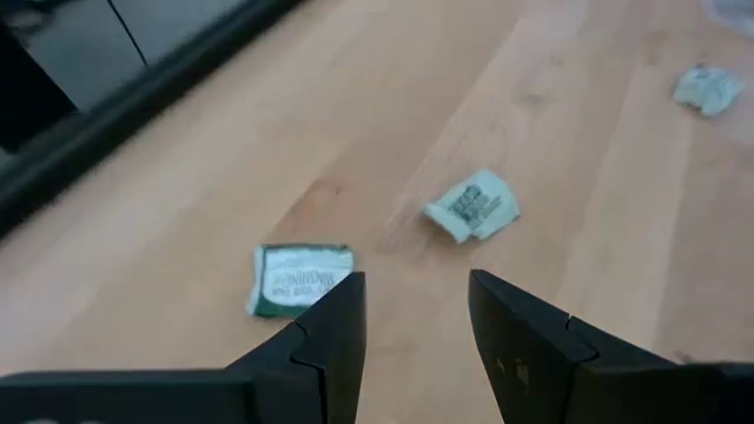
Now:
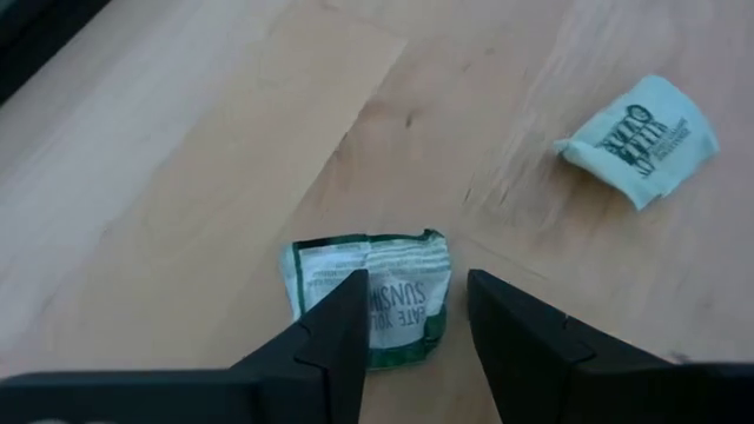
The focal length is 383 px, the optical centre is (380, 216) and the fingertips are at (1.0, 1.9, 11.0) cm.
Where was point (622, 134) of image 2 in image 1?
[462, 203]
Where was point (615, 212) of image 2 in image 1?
[456, 249]
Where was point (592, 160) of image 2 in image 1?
[438, 216]
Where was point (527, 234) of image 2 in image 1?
[403, 259]
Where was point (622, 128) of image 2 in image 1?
[463, 199]
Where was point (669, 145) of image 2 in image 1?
[489, 209]
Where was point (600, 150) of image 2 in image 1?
[449, 212]
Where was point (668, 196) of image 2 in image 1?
[485, 239]
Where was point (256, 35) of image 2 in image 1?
[252, 138]
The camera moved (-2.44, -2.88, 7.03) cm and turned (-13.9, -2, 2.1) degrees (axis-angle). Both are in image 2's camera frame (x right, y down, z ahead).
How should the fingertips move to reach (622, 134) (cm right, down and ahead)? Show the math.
In image 1: (462, 203)
Lens distortion: small
With the camera's turn undone = (462, 203) rotated by (13.9, 2, -2.1) degrees = (477, 103)
Disparity in x = 477 - 622 = -145 px
Pixels from centre = 477 - 380 = 97 px
Depth = (focal length * move right - pixels from centre * move ahead) / disparity = (383 * (-2.44) - 97 * 7.03) / (-145) = (-934.52 - 681.91) / (-145) = -1616.43 / (-145) = 11.1 cm
Right of the camera = (x - centre x) * depth / focal length = (622 - 380) * 11.1 / 383 = 7.0 cm
Down from the camera = (y - centre y) * depth / focal length = (134 - 216) * 11.1 / 383 = -2.4 cm
Offset = (right, down, depth) - fingertips = (7.0, -2.4, 11.1) - (1.0, 1.9, 11.0) = (6.0, -4.3, 0.1) cm
Would closing now pinch that exact spot? no
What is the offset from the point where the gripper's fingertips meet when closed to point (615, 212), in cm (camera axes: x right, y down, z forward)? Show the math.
In image 1: (456, 249)
Lens distortion: small
With the camera's turn undone = (456, 249) rotated by (13.9, 2, -2.1) degrees = (470, 152)
Disparity in x = 470 - 615 = -145 px
Pixels from centre = 470 - 380 = 90 px
Depth = (focal length * move right - pixels from centre * move ahead) / disparity = (383 * (-2.44) - 90 * 7.03) / (-145) = (-934.52 - 632.7) / (-145) = -1567.22 / (-145) = 10.8 cm
Right of the camera = (x - centre x) * depth / focal length = (615 - 380) * 10.8 / 383 = 6.6 cm
Down from the camera = (y - centre y) * depth / focal length = (212 - 216) * 10.8 / 383 = -0.1 cm
Offset = (right, down, depth) - fingertips = (6.6, -0.1, 10.8) - (1.0, 1.9, 11.0) = (5.6, -2.0, -0.2) cm
Would closing now pinch that exact spot? no
